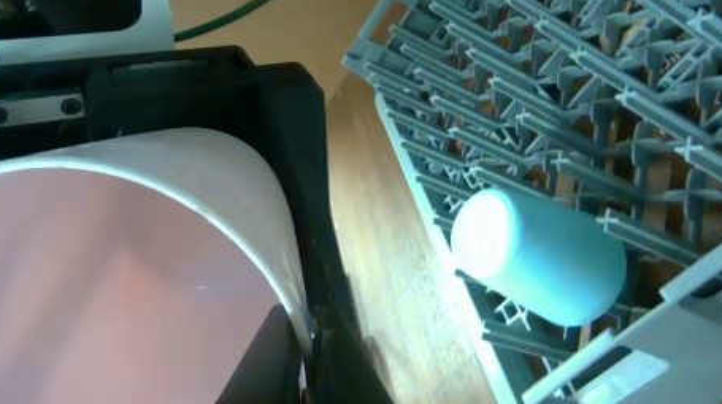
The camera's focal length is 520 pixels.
What's the range from the camera to the light-blue cup? 12 inches
Can the hand, opened 2 inches, get around the light-blue cup? Return a boolean. false
